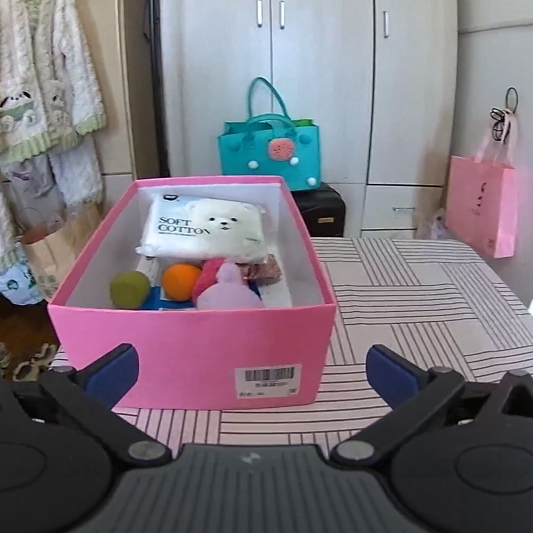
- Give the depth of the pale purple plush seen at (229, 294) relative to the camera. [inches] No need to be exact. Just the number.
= 13
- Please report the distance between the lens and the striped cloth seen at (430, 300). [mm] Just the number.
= 406
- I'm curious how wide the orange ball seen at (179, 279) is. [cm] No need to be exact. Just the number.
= 4
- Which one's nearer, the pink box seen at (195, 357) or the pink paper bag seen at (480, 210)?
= pink box
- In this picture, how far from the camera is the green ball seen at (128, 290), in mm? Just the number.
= 358
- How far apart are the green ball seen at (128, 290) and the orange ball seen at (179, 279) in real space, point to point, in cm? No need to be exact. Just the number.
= 6
